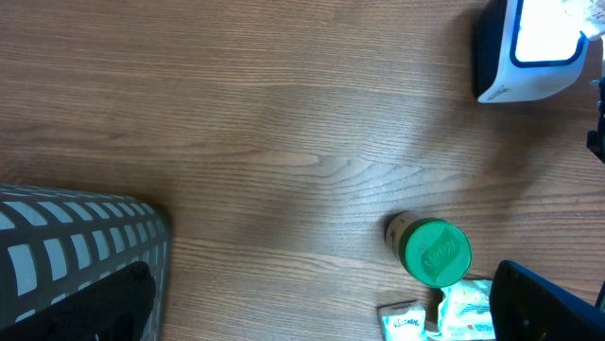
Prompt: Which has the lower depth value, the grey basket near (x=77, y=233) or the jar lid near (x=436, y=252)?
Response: It's the grey basket.

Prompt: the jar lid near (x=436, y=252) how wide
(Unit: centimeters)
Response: That'd be about 6.6 cm.

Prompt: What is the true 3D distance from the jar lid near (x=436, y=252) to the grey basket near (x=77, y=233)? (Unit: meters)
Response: It comes to 0.298 m.

